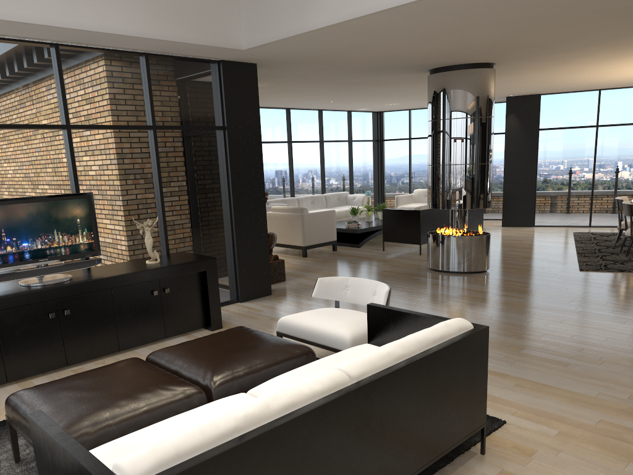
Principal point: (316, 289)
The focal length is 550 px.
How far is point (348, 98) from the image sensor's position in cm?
1044

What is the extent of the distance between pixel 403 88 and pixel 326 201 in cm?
375

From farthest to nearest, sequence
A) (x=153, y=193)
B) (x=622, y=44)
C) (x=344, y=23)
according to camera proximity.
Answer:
1. (x=622, y=44)
2. (x=153, y=193)
3. (x=344, y=23)

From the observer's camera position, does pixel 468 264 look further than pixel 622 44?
Yes

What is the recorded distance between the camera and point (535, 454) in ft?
9.91

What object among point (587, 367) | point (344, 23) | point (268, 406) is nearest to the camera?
point (268, 406)

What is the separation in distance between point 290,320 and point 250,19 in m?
3.08

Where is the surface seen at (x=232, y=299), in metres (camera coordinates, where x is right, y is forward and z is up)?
(-1.02, 6.59, -0.11)

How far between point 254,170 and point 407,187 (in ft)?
27.2

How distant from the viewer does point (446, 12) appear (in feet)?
14.3

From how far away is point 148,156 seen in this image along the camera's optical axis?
560cm

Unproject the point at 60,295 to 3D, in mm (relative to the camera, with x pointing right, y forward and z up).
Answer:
(-2071, 4422, -50)

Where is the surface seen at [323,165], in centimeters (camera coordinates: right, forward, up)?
(17, 1274, 290)

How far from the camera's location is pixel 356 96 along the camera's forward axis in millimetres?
10185

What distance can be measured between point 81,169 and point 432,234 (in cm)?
466

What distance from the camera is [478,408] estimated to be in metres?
2.92

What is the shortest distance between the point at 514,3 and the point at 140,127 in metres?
3.56

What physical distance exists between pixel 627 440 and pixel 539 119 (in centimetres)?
975

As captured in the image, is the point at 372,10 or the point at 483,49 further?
the point at 483,49

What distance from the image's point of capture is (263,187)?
6.56 m

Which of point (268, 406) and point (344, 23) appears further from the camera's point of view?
point (344, 23)

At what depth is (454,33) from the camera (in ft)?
16.9

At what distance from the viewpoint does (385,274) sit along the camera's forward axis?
7.76 metres
